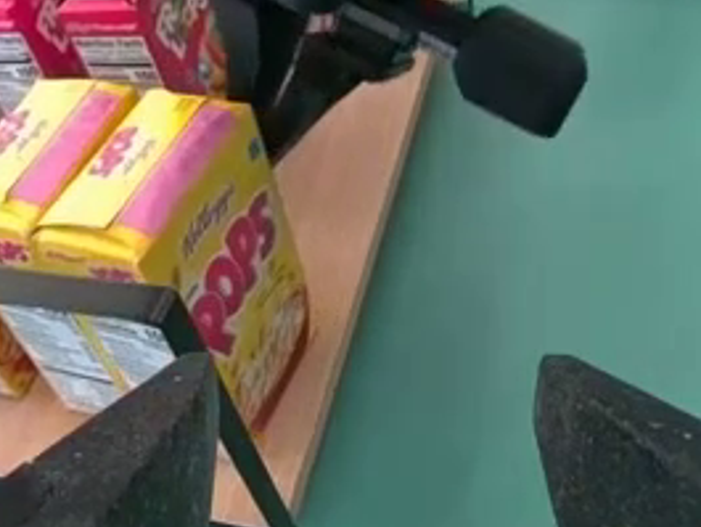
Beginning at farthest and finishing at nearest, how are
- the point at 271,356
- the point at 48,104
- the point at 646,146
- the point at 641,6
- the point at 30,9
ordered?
the point at 641,6 → the point at 646,146 → the point at 30,9 → the point at 271,356 → the point at 48,104

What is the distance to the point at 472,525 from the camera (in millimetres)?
345

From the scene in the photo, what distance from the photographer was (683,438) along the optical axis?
82mm

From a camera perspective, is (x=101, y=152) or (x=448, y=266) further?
(x=448, y=266)

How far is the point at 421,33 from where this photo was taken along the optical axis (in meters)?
0.280

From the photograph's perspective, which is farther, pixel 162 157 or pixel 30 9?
pixel 30 9

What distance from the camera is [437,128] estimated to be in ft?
1.642

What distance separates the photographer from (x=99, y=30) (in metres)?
0.348

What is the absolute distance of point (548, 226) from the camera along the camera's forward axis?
0.439 m

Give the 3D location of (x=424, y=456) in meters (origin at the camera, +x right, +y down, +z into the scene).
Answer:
(0.031, 0.081, 0.367)

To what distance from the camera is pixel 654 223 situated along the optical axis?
16.89 inches

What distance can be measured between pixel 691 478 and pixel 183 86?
13.07 inches

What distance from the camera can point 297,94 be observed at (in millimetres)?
300

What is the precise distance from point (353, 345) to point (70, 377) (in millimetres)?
138

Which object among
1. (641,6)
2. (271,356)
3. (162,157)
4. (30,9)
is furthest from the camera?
(641,6)

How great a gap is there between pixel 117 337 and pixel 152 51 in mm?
131

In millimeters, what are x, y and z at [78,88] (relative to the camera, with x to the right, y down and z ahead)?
(-96, -61, 294)

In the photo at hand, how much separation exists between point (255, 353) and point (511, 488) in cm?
12.1

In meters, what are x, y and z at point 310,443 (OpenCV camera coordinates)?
(-0.016, 0.070, 0.335)

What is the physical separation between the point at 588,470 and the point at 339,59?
21.2 centimetres

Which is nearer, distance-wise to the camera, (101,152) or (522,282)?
(101,152)

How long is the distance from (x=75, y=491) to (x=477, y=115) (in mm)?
456

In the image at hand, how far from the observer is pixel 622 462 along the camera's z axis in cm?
8.4
